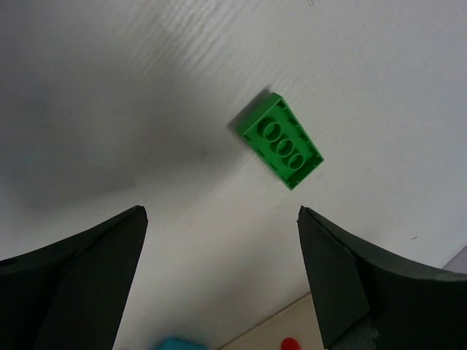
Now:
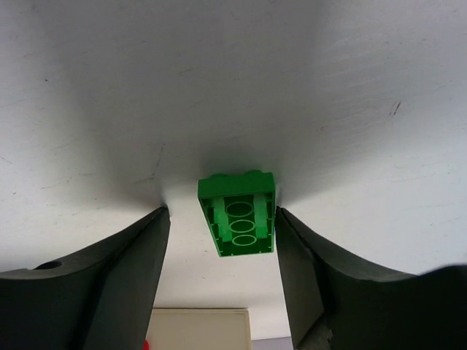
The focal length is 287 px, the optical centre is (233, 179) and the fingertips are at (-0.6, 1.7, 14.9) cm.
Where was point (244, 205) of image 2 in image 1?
[273, 126]
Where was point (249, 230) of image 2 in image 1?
[293, 148]
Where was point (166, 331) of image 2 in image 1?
[307, 322]
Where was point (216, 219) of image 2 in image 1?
[263, 151]
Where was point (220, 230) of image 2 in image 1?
[270, 161]
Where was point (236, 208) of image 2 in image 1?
[269, 131]
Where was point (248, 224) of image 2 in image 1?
[288, 143]
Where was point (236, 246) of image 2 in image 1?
[295, 172]
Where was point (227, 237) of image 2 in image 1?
[282, 166]
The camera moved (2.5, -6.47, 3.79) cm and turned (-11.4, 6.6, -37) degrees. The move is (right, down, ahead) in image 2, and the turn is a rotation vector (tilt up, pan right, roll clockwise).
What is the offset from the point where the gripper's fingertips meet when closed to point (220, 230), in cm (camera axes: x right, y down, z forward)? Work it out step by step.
Same point in image 1: (270, 161)
Lens distortion: small
Corrected for the turn = (270, 161) rotated by (11.4, -6.6, 37) degrees = (261, 123)
Shift in y = 123 - 230 = -107 px
Pixels from centre = 123 - 179 = -56 px
Depth = (focal length × move down - pixels from centre × move ahead) / shift = (287 × (-6.47) - (-56) × 3.79) / (-107) = (-1856.89 - (-212.24)) / (-107) = -1644.65 / (-107) = 15.4 cm
Right of the camera = (x - centre x) × depth / focal length = (220 - 233) × 15.4 / 287 = -0.7 cm
Down from the camera = (y - centre y) × depth / focal length = (230 - 179) × 15.4 / 287 = 2.7 cm
Offset = (right, down, depth) - fingertips = (-0.7, 2.7, 15.4) - (-0.6, 1.7, 14.9) = (-0.1, 1.0, 0.5) cm
Would the fingertips close on that exact spot? maybe
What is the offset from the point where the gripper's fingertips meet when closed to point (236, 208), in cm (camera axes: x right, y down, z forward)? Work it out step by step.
Same point in image 1: (269, 131)
Lens distortion: small
Corrected for the turn = (269, 131) rotated by (11.4, -6.6, 37) degrees = (279, 97)
Shift in y = 97 - 208 = -111 px
Pixels from centre = 97 - 179 = -82 px
Depth = (focal length × move down - pixels from centre × move ahead) / shift = (287 × (-6.47) - (-82) × 3.79) / (-111) = (-1856.89 - (-310.78)) / (-111) = -1546.11 / (-111) = 13.9 cm
Right of the camera = (x - centre x) × depth / focal length = (236 - 233) × 13.9 / 287 = 0.1 cm
Down from the camera = (y - centre y) × depth / focal length = (208 - 179) × 13.9 / 287 = 1.4 cm
Offset = (right, down, depth) - fingertips = (0.1, 1.4, 13.9) - (-0.6, 1.7, 14.9) = (0.7, -0.3, -1.0) cm
Would the fingertips close on that exact spot? yes
